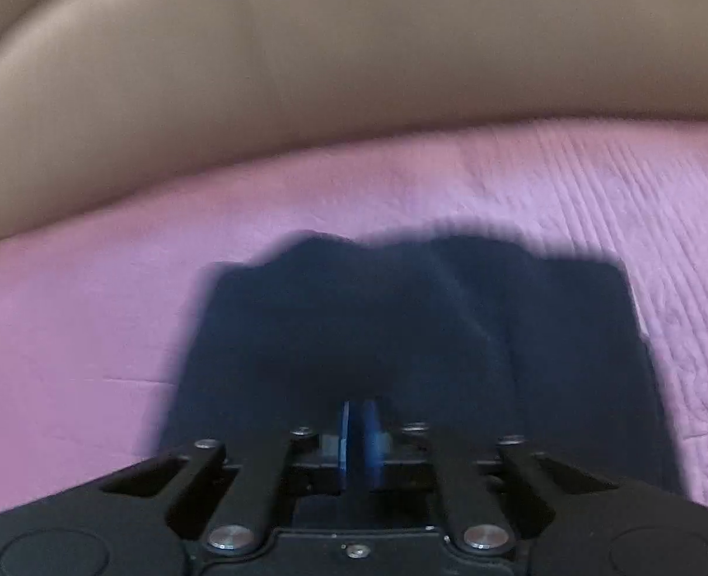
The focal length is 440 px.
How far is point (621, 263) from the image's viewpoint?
0.846 feet

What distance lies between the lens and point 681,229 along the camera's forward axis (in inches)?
10.23

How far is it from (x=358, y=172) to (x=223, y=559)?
402 mm

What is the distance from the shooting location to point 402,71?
0.390 m

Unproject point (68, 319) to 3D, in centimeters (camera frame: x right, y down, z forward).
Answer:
(-32.0, 3.2, 41.1)

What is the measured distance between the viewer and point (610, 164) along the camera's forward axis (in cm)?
33.0

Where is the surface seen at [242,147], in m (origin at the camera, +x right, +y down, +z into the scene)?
(-0.130, -0.164, 0.479)

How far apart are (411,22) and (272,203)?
228 mm

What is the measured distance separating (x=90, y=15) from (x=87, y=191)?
10.59 inches

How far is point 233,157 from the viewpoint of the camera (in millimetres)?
489

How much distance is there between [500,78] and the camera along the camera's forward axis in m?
0.375

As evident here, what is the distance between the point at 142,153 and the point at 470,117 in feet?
1.336

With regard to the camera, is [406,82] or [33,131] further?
[33,131]

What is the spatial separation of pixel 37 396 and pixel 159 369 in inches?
6.66

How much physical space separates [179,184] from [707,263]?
57.4 cm

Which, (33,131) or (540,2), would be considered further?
(33,131)

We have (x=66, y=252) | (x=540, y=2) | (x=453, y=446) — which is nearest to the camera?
(x=453, y=446)

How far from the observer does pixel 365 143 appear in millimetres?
456

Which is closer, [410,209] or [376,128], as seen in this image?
[410,209]

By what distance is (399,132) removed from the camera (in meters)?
0.438

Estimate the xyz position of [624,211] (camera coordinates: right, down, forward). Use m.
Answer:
(0.211, -0.062, 0.290)

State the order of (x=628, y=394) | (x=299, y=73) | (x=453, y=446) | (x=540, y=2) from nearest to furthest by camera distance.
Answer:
(x=453, y=446), (x=628, y=394), (x=540, y=2), (x=299, y=73)

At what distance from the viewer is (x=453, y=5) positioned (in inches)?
13.37
